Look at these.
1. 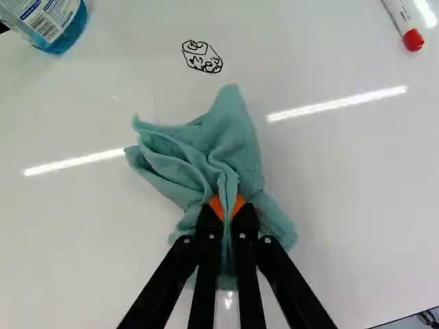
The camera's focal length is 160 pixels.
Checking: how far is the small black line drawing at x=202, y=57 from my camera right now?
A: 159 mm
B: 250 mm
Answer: B: 250 mm
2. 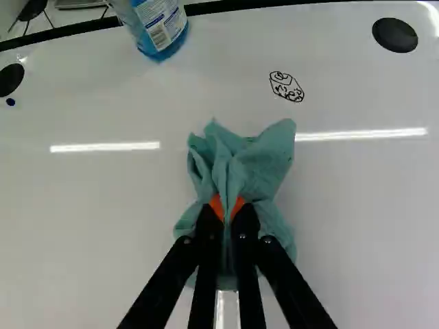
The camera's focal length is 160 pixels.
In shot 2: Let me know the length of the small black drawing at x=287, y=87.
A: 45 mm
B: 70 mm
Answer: B: 70 mm
